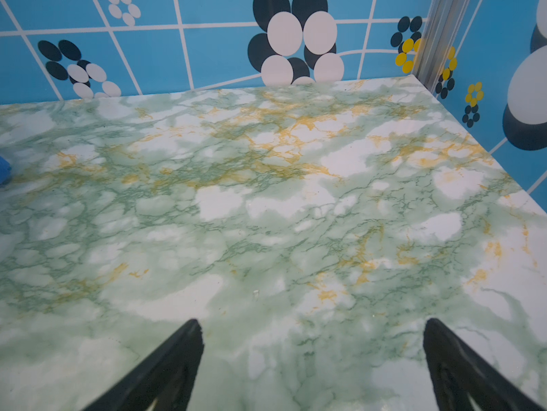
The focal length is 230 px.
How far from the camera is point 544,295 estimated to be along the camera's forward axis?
14.3cm

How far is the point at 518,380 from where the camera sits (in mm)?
119

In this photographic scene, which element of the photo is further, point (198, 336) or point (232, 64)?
point (232, 64)

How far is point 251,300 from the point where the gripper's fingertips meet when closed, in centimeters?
7.8

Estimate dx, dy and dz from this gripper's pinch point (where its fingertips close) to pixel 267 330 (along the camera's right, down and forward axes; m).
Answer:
(-0.015, 0.028, 0.059)

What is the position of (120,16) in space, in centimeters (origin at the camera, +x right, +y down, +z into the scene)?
(-20.8, -24.5, 34.4)

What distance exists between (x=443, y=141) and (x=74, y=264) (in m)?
0.380

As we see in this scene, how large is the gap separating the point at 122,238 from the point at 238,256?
0.326ft

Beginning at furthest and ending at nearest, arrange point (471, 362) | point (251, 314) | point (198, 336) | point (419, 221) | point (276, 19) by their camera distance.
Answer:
1. point (276, 19)
2. point (419, 221)
3. point (251, 314)
4. point (198, 336)
5. point (471, 362)

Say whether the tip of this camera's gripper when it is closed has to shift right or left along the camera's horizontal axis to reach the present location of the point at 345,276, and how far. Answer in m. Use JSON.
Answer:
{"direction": "right", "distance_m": 0.043}

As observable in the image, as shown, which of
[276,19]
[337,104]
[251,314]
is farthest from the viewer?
[276,19]

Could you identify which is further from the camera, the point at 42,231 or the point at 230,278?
the point at 42,231

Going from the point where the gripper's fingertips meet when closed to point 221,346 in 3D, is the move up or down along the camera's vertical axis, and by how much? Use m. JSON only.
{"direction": "down", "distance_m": 0.034}

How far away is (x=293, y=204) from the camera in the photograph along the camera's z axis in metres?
0.215

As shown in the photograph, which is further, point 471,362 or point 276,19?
point 276,19

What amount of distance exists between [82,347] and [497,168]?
1.268ft

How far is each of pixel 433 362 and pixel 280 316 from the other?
0.103m

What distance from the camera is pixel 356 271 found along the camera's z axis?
170 millimetres

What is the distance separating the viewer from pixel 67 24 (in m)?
0.350

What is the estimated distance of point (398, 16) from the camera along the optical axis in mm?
335

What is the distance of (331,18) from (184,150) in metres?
0.292

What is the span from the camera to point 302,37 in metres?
0.357

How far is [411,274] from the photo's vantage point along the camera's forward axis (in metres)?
0.164

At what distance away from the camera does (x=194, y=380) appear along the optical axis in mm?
97

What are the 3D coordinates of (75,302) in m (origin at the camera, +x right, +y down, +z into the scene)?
(-0.134, 0.062, 0.180)

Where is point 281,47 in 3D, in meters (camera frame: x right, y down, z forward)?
(0.016, -0.239, 0.367)

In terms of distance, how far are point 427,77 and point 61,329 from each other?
54.5cm
